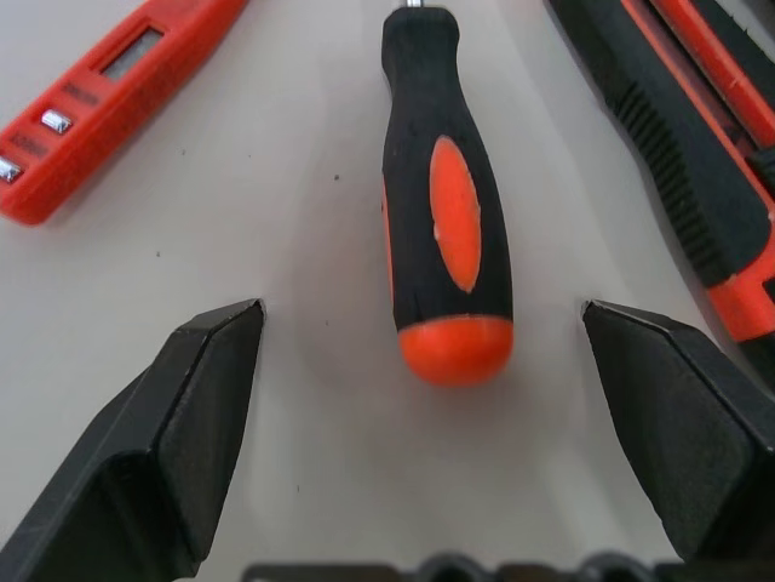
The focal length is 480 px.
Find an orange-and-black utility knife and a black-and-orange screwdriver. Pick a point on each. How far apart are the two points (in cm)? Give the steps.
Orange-and-black utility knife: at (682, 75), depth ≈ 11.5 cm
Black-and-orange screwdriver: at (448, 245), depth ≈ 8.9 cm
Gap in the image plane ≈ 7.5 cm
Depth gap = 11.5 - 8.9 = 2.6 cm
Total distance = √(gap in the image plane² + depth gap²) = √(7.5² + 2.6²) = 7.9 cm
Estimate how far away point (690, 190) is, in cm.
10.8
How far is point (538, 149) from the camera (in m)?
0.12
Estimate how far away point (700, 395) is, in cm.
6.6
